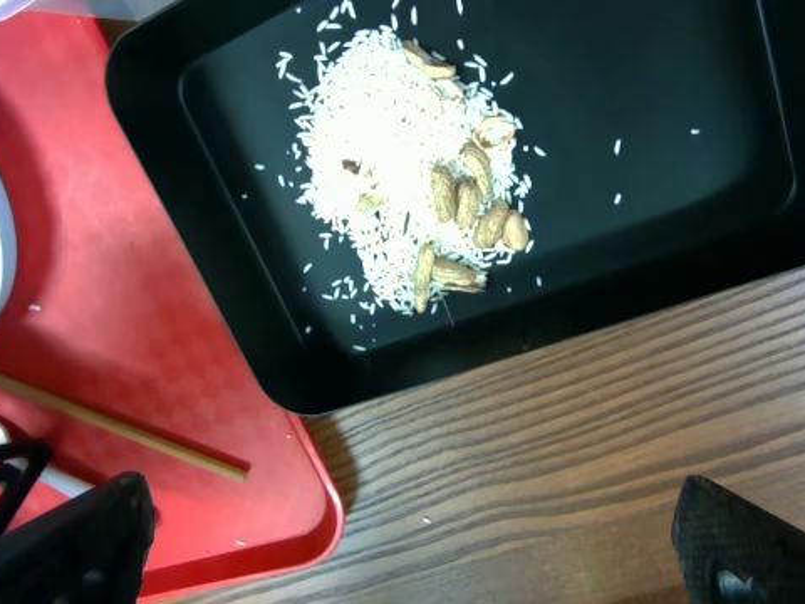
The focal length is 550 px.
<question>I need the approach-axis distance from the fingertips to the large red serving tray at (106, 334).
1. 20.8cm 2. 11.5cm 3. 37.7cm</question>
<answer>1. 20.8cm</answer>
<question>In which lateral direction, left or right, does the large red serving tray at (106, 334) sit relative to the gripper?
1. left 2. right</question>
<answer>1. left</answer>
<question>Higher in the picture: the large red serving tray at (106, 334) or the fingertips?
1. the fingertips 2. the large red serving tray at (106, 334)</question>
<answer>2. the large red serving tray at (106, 334)</answer>
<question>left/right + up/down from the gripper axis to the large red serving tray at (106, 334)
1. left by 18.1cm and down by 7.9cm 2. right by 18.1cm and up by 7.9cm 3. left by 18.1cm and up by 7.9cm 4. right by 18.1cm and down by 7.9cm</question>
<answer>1. left by 18.1cm and down by 7.9cm</answer>
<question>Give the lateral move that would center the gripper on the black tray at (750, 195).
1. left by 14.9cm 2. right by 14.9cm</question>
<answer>2. right by 14.9cm</answer>
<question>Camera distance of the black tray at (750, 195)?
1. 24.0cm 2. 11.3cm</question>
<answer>1. 24.0cm</answer>
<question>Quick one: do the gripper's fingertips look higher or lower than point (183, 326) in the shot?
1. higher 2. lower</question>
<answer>2. lower</answer>
